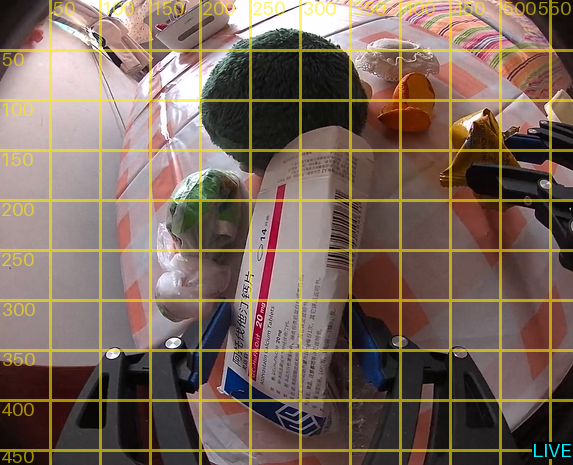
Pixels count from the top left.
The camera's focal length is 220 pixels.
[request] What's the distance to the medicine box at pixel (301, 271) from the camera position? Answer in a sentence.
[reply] Judging by eye, the medicine box at pixel (301, 271) is 0.087 m from the camera.
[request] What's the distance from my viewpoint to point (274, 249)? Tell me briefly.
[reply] Point (274, 249) has a depth from the camera of 0.099 m.
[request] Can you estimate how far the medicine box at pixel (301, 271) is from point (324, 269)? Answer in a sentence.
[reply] The 3D distance between point (324, 269) and the medicine box at pixel (301, 271) comes to 0.010 m.
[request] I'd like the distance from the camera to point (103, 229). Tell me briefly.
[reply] The distance from the camera to point (103, 229) is 0.409 m.
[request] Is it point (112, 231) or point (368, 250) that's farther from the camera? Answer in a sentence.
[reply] Between point (368, 250) and point (112, 231), the one that lies farther from the camera is point (112, 231).
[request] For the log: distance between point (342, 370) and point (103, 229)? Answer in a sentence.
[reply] The vector from point (342, 370) to point (103, 229) has a length of 0.584 m.
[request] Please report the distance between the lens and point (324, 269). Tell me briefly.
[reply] The picture puts point (324, 269) at a depth of 0.082 m.
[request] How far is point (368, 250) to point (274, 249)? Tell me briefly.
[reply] The distance from point (368, 250) to point (274, 249) is 0.065 m.
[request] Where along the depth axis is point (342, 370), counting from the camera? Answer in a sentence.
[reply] Judging by eye, point (342, 370) is 0.113 m from the camera.
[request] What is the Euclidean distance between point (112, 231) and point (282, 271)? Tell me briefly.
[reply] The 3D distance between point (112, 231) and point (282, 271) comes to 0.566 m.
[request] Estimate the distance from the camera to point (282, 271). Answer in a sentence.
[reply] The estimated depth of point (282, 271) from the camera is 0.094 m.
